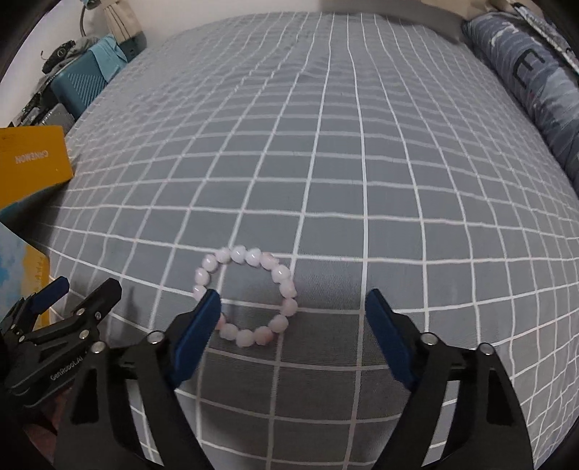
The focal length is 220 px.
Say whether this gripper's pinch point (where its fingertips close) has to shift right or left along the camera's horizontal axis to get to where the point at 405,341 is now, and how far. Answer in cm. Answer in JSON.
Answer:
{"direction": "right", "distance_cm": 4.0}

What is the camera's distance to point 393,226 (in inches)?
6.47

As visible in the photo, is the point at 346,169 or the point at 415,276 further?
the point at 346,169

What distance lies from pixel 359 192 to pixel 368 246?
5.1 cm

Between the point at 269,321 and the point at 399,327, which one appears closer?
the point at 399,327

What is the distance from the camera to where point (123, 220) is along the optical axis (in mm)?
184

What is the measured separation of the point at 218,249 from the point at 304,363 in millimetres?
103

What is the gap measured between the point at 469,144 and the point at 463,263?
202 mm

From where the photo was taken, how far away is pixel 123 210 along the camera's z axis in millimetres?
191

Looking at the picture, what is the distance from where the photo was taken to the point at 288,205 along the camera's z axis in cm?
18.0

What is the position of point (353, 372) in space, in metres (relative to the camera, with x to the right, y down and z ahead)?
(0.035, 0.084, 0.115)

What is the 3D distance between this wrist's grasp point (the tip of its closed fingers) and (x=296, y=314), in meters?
0.016

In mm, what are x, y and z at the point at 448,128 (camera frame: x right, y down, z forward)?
(222, -155, 240)

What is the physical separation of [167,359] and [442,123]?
0.387 metres

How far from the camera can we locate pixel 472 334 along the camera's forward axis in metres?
0.115

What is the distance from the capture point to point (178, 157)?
0.224 meters

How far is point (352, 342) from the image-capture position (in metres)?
0.124

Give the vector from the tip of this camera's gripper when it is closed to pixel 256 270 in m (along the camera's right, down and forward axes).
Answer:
(-0.028, -0.012, 0.023)

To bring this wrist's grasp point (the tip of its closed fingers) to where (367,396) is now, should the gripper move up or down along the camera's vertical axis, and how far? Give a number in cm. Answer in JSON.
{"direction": "down", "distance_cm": 6.2}

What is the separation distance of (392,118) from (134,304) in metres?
0.351

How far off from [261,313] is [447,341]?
13.2 cm

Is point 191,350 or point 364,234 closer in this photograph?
point 191,350

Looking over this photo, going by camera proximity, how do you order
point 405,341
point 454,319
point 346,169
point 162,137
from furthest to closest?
point 162,137, point 346,169, point 454,319, point 405,341

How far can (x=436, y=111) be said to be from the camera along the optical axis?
264 millimetres

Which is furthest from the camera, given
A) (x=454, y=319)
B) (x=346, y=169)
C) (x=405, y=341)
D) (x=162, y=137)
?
(x=162, y=137)

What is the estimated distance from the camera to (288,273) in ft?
0.471

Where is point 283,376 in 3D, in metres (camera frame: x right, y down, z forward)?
(-0.007, 0.086, 0.116)
